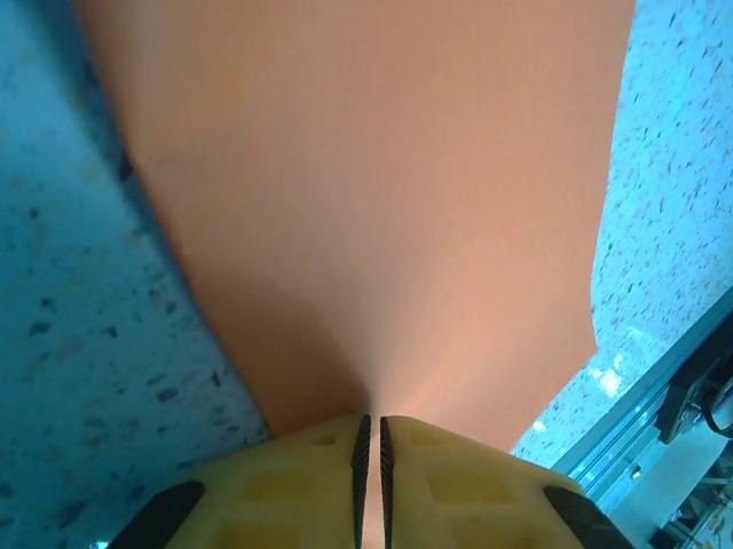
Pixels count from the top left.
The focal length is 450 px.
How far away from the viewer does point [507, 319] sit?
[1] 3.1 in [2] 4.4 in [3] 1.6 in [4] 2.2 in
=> [2]
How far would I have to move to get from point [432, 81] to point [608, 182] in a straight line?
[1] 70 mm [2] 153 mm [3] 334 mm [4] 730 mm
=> [1]
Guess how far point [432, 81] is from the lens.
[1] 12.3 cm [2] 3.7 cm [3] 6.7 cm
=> [3]
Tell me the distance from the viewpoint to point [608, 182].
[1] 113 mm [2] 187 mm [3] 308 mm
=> [1]
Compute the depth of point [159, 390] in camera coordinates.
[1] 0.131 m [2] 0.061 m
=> [2]
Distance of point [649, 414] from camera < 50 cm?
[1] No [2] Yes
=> [2]
